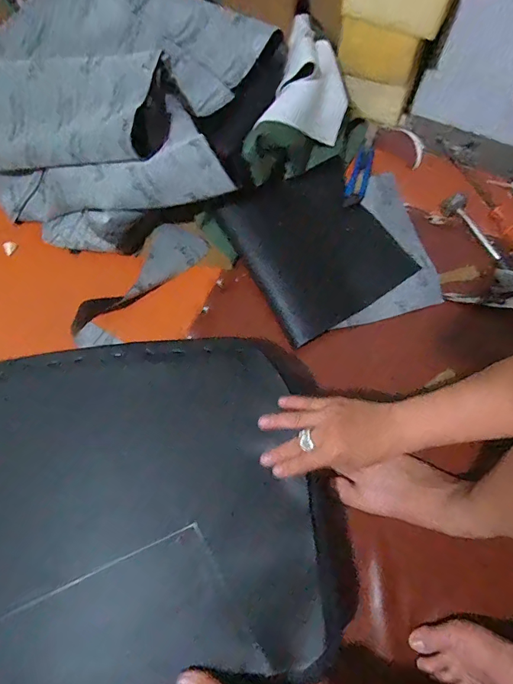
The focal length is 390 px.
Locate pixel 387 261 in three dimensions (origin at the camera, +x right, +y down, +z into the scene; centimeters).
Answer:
(22.4, -13.2, 68.3)

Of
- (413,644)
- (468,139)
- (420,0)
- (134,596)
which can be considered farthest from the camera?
(468,139)

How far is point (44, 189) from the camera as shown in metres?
0.646

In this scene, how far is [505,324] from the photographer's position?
0.628 meters

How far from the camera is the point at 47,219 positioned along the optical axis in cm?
66.6

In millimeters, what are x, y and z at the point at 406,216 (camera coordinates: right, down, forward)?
(261, -213, 707)

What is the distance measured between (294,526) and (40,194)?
64.6 centimetres

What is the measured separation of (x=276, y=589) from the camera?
414 millimetres

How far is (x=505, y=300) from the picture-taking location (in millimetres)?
640

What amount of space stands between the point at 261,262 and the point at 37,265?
16.50 inches

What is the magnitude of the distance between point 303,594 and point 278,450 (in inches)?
6.47

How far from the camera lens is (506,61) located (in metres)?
0.675

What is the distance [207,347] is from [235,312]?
16.3cm

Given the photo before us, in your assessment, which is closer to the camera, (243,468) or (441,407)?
(441,407)

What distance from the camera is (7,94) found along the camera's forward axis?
637 millimetres

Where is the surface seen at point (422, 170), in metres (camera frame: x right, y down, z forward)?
(0.294, -0.297, 0.730)

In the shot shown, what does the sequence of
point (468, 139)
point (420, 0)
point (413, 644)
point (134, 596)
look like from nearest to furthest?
point (134, 596), point (413, 644), point (420, 0), point (468, 139)

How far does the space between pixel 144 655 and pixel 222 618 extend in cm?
9.1

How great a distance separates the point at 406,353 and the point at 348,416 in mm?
235

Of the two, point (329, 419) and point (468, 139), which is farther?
point (468, 139)

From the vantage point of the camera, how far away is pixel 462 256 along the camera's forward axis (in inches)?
27.15

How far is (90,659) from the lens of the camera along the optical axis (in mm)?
378

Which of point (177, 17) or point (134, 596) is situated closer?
point (134, 596)
